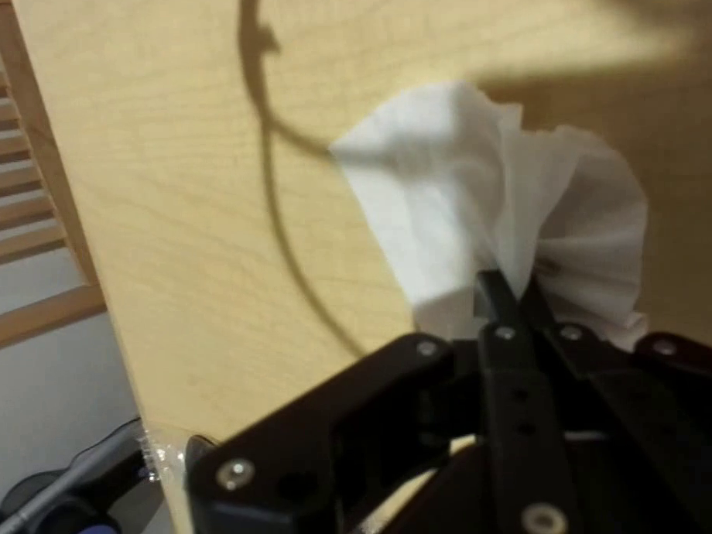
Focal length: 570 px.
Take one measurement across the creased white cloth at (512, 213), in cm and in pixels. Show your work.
Actual size ~ 8.7 cm
Edges: (361, 204), (645, 222)
Size in pixels = sqrt((645 - 361)**2 + (222 - 204)**2) = 285 px
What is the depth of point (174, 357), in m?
0.320
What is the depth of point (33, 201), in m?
0.872
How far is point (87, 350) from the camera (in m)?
0.995
